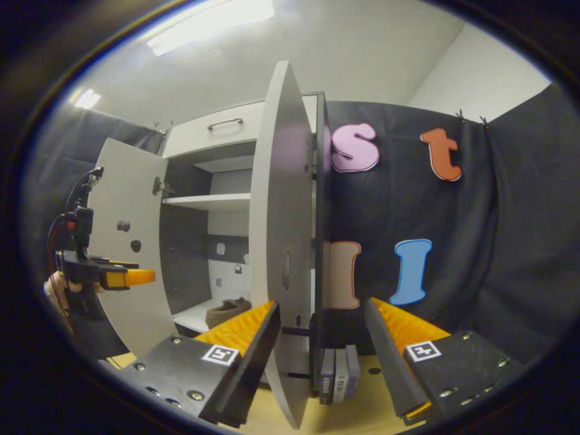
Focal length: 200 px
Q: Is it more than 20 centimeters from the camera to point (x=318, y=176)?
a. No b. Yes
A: b
